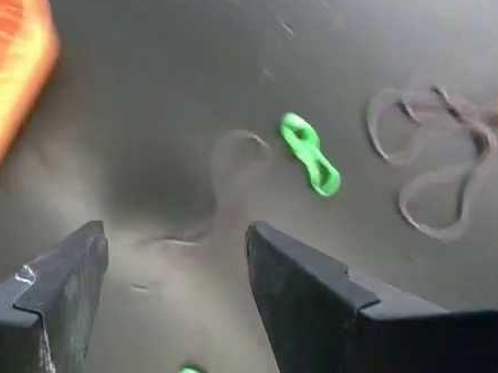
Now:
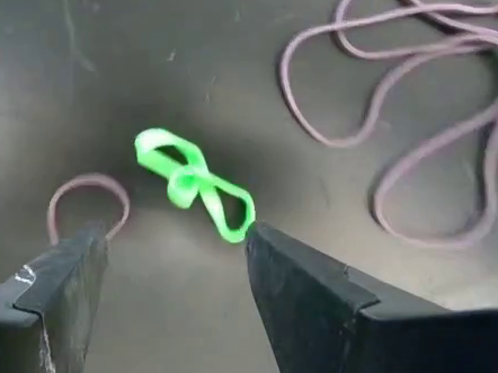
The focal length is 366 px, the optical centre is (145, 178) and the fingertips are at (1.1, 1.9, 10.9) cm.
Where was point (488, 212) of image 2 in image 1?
[462, 220]
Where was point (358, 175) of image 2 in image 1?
[393, 179]
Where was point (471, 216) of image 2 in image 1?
[453, 220]
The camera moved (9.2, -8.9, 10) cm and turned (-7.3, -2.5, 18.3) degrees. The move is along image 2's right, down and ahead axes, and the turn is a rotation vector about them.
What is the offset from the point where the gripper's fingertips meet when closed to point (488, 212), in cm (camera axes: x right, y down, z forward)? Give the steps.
Match in image 1: (462, 220)
Lens distortion: small
With the camera's turn undone = (462, 220) rotated by (7.3, 2.5, -18.3) degrees = (484, 65)
Disparity in y = 65 − 212 = -147 px
Pixels from centre = 65 − 178 = -113 px
Depth = (focal length × move down − pixels from centre × move ahead) ÷ disparity = (366 × (-8.9) − (-113) × 10) ÷ (-147) = (-3257.4 − (-1130)) ÷ (-147) = -2127.4 ÷ (-147) = 14.5 cm
Right of the camera ≈ 13.8 cm
Down from the camera ≈ 1.4 cm
Offset = (right, down, depth) − fingertips = (13.8, 1.4, 14.5) − (1.1, 1.9, 10.9) = (12.7, -0.5, 3.6) cm
Between the fingers? no
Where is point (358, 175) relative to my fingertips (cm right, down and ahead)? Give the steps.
Match in image 1: (393, 179)
Lens distortion: small
With the camera's turn undone = (393, 179) rotated by (7.3, 2.5, -18.3) degrees = (402, 47)
Disparity in y = 47 − 175 = -128 px
Pixels from centre = 47 − 178 = -131 px
Depth = (focal length × move down − pixels from centre × move ahead) ÷ disparity = (366 × (-8.9) − (-131) × 10) ÷ (-128) = (-3257.4 − (-1310)) ÷ (-128) = -1947.4 ÷ (-128) = 15.2 cm
Right of the camera = (x − centre x) × depth ÷ focal length = (358 − 145) × 15.2 ÷ 366 = 8.8 cm
Down from the camera = (y − centre y) × depth ÷ focal length = (175 − 178) × 15.2 ÷ 366 = -0.1 cm
Offset = (right, down, depth) − fingertips = (8.8, -0.1, 15.2) − (1.1, 1.9, 10.9) = (7.7, -2.0, 4.3) cm
Between the fingers? no
